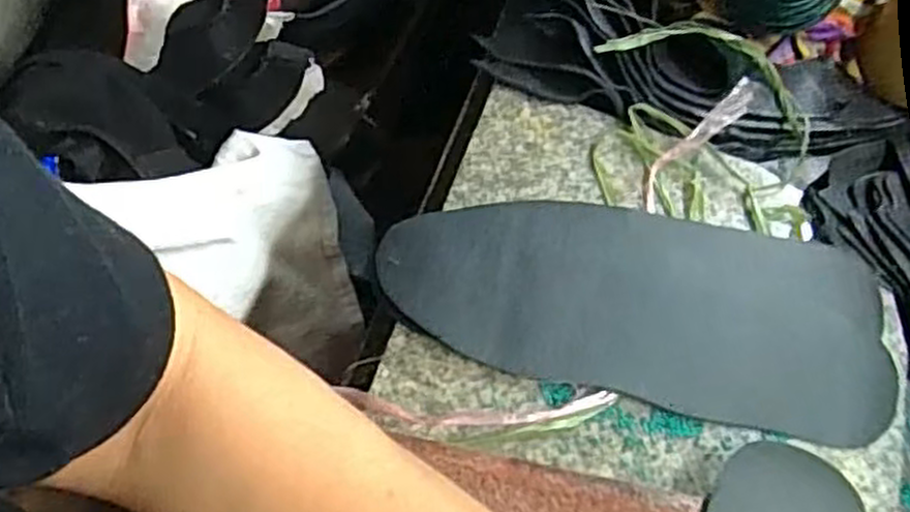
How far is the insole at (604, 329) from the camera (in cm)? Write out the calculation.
Endpoints: (377, 256), (894, 362)
Actual size ≈ 29.9 cm
Apparent size = √((894 − 377)² + (362 − 256)²) = 528 px
Focal length ≈ 790 px
Distance from the camera = focal length × actual size / apparent size = 790 × 29.9 / 528 = 44.7 cm
